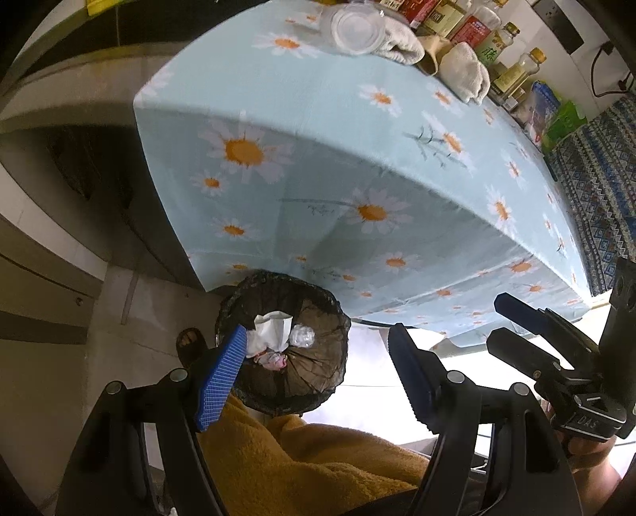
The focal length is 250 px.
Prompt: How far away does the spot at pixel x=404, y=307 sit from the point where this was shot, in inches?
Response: 17.4 inches

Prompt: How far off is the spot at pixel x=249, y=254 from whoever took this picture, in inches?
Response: 13.2 inches

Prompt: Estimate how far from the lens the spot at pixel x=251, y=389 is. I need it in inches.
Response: 15.2 inches

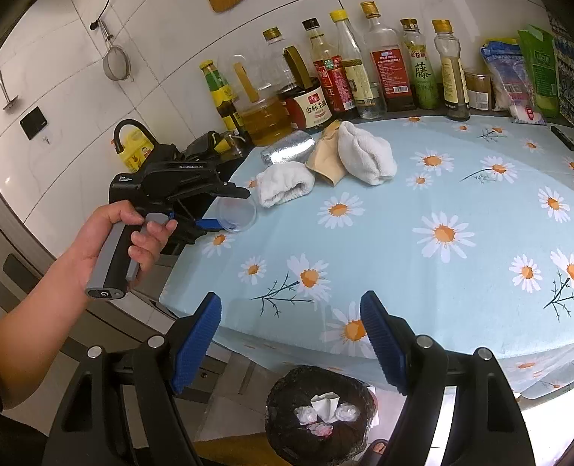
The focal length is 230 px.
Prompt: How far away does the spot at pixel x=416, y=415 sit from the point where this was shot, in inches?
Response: 1.6 inches

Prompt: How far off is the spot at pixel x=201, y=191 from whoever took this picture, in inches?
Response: 10.2 inches

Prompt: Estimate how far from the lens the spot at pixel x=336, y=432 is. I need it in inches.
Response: 15.6 inches

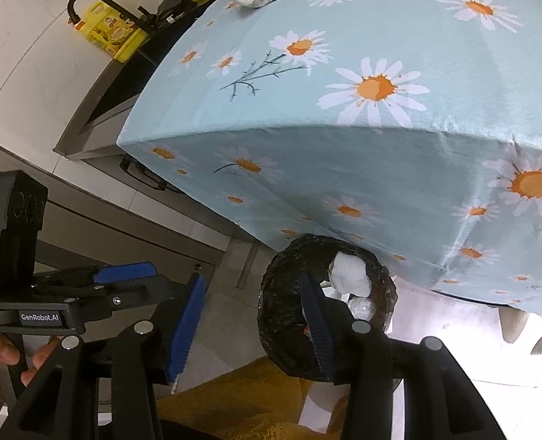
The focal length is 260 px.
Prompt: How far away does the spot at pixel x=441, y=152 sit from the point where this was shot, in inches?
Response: 3.8 inches

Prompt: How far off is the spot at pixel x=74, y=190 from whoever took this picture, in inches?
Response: 23.7 inches

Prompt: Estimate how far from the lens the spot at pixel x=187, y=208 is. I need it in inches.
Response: 38.8 inches

